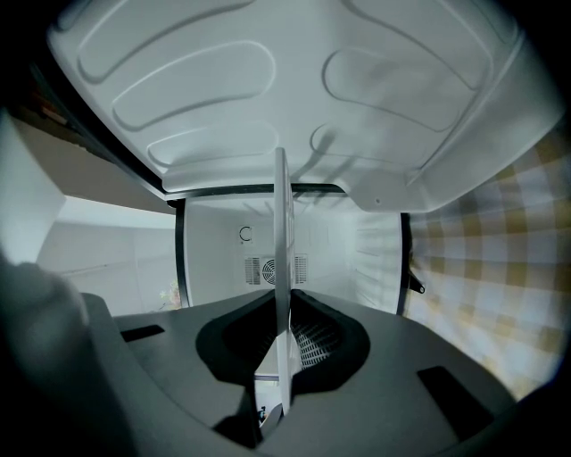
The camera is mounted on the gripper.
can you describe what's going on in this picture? a wide-angle camera is looking into an open white compartment that looks like a small fridge or cooler, with vents on its back wall. a dark gripper is at the bottom, with a thin white panel standing upright in the middle. there's yellow and white checkered fabric off to the right.
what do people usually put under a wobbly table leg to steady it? a folded piece of paper
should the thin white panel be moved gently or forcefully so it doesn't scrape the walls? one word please gently
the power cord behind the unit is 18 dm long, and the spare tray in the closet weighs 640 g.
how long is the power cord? the power cord is 18 dm long.
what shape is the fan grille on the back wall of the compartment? the fan grille is round.
Guess how far the point at (215, 141) is from the lens. The distance from the camera to the point at (215, 141) is 10.3 centimeters.
